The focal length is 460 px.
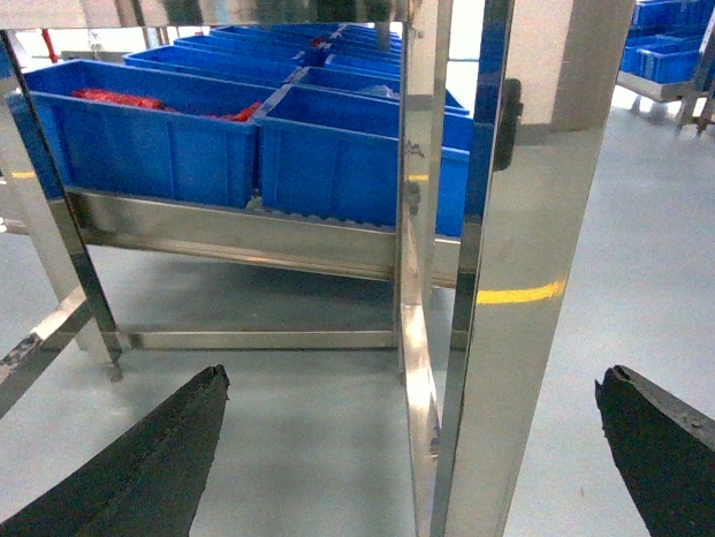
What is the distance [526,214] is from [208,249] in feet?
2.604

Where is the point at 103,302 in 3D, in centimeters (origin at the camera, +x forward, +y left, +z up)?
(84.5, 46.2, -6.2)

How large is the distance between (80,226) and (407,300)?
626 millimetres

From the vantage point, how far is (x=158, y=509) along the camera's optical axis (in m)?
0.078

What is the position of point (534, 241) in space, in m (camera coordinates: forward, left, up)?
(0.186, -0.072, 0.011)

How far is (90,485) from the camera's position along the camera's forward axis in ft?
0.225

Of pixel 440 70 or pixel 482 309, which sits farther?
pixel 440 70

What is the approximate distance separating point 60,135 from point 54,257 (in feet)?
0.750

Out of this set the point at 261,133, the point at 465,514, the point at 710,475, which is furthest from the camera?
the point at 261,133

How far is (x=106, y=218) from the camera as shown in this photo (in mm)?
863

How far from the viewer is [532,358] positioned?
0.215m

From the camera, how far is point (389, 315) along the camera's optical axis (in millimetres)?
1094

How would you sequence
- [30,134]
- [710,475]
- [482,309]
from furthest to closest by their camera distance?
[30,134], [482,309], [710,475]

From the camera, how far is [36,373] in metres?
0.694

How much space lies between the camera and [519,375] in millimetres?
220

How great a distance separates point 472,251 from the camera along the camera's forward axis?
191 mm

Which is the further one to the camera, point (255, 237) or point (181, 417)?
point (255, 237)

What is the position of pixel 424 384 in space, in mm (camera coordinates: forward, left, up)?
(639, -93, -162)

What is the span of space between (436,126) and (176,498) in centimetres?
59.6

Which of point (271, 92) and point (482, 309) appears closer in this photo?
point (482, 309)

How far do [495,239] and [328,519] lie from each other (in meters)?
0.625

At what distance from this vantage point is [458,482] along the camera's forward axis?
27.0 cm

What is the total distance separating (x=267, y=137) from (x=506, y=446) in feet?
2.279
